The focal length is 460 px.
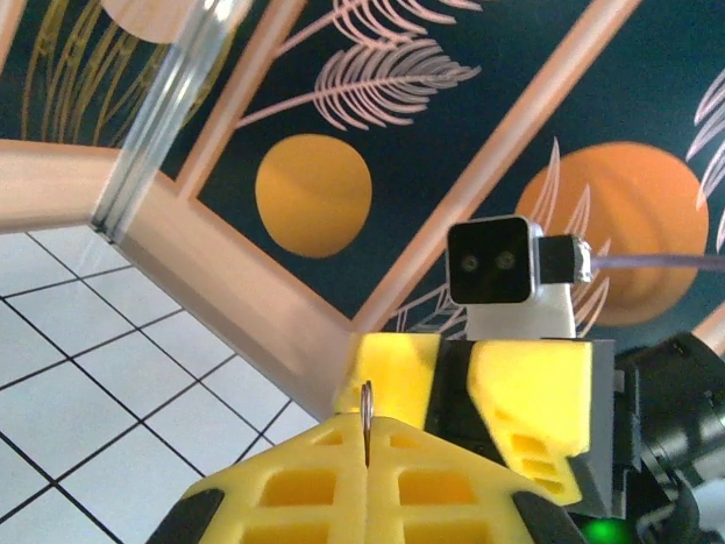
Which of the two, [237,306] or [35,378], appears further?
[237,306]

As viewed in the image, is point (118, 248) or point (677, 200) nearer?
point (677, 200)

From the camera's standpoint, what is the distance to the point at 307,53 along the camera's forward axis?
626 mm

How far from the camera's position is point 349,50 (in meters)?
0.612

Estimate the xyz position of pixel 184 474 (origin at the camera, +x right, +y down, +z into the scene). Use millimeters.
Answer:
(-173, 196, 441)

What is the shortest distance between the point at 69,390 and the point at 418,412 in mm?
403

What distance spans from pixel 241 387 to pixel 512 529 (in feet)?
1.896

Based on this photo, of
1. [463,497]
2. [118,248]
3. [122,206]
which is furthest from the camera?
[122,206]

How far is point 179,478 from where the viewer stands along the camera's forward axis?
43.5 centimetres

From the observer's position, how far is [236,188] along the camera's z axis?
2.271 feet

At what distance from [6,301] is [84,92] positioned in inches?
10.55

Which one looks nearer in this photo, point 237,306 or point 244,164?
point 244,164

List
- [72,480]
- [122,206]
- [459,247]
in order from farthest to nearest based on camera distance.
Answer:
1. [122,206]
2. [72,480]
3. [459,247]

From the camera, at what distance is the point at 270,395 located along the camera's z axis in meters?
0.615

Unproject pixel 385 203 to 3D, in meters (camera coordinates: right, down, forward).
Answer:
(0.032, -0.095, 0.641)

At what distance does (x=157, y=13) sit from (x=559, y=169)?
544mm

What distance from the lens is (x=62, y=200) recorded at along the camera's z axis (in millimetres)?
647

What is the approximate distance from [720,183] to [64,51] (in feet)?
2.510

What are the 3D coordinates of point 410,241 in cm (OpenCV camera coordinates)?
(6.6, -4.2, 64.4)

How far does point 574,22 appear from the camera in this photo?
0.542 m

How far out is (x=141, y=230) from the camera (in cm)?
74.6

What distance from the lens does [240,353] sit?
2.137ft

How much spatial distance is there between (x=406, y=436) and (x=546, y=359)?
66mm
